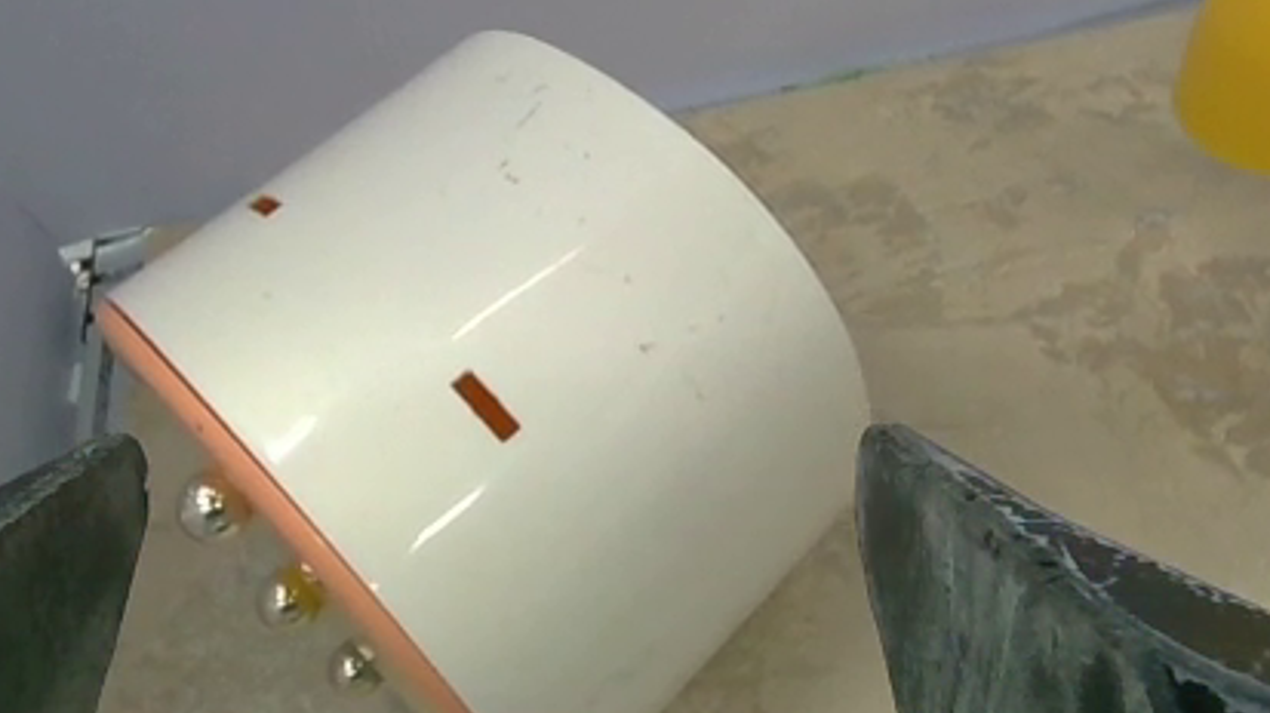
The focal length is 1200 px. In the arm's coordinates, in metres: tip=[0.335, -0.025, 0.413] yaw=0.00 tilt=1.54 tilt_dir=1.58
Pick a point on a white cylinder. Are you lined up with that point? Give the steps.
White cylinder: at (524, 373)
Going straight down, the gripper lands: below the picture
Error right in the picture ≈ -0.028 m
Error up in the picture ≈ 0.117 m
Picture right, in the arm's axes = (cos(yaw), sin(yaw)) = (cos(0.00), sin(0.00)) = (1.000, 0.000)
Picture up, in the arm's axes = (-sin(yaw), cos(yaw)) = (0.000, 1.000)
Move = error right · picture right + error up · picture up = -0.028 · (1.000, 0.000) + 0.117 · (0.000, 1.000) = (-0.028, 0.117) m
Goal = tip + move = (0.335, -0.025) + (-0.028, 0.117) = (0.307, 0.092) m
Distance to move = √((-0.028)² + 0.117²) = 0.120 m
Lined up (within 0.02 m)? 0.120 ≥ 0.02, so no
